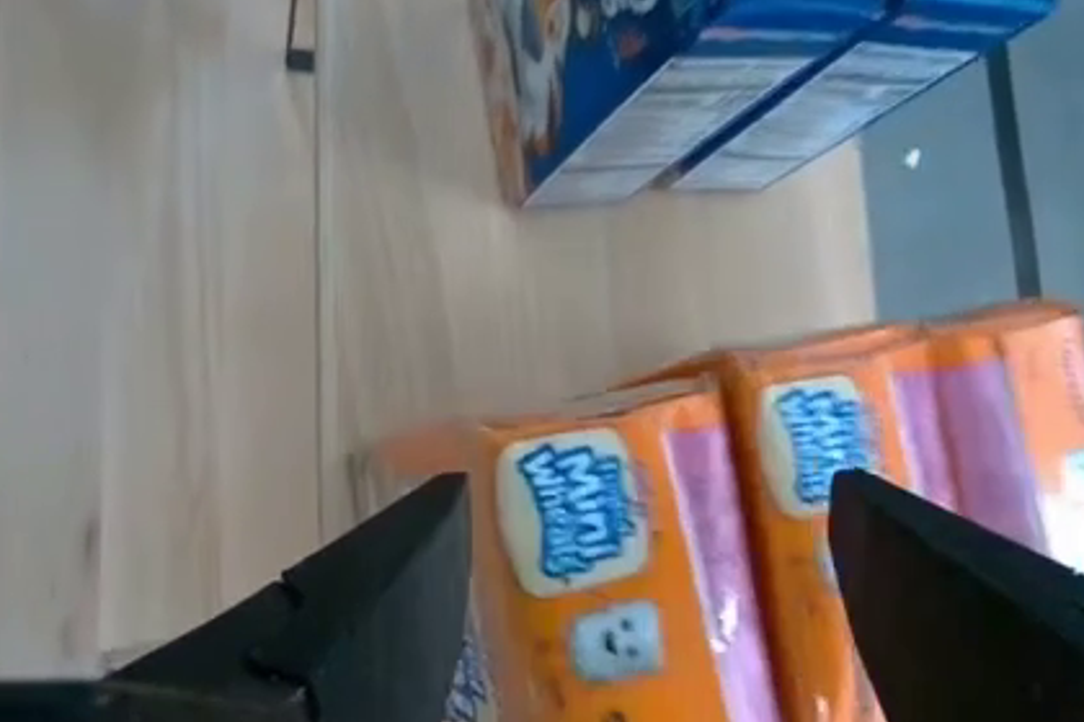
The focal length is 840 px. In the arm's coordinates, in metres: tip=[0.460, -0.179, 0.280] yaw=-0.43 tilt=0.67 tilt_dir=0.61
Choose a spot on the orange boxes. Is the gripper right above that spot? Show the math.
Orange boxes: at (628, 540)
Going straight down, the gripper lands at: (610, 509)
Gap right in the image: about 0.003 m
Gap up in the image: about -0.004 m
Image right, in the arm's axes = (cos(yaw), sin(yaw)) = (cos(-0.43), sin(-0.43)) = (0.909, -0.417)
Image up, in the arm's axes = (-sin(yaw), cos(yaw)) = (0.417, 0.909)
Move = gap right * image right + gap up * image up = 0.003 * (0.909, -0.417) + (-0.004) * (0.417, 0.909) = (0.001, -0.005) m
New position = tip + move = (0.460, -0.179) + (0.001, -0.005) = (0.461, -0.184) m
Length of the move = sqrt(0.001^2 + (-0.005)^2) = 0.005 m
Lined up (within 0.02 m)? 0.005 < 0.02, so yes
